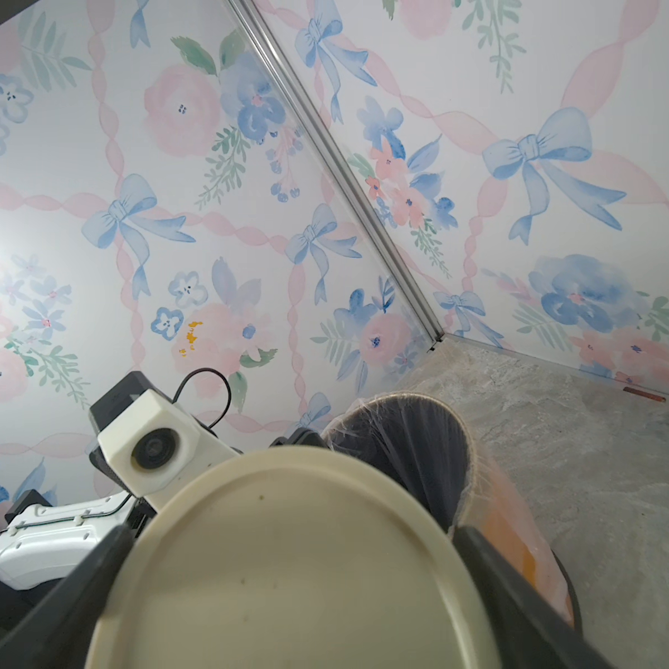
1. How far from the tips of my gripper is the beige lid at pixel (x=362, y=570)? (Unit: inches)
I estimate 0.7 in.
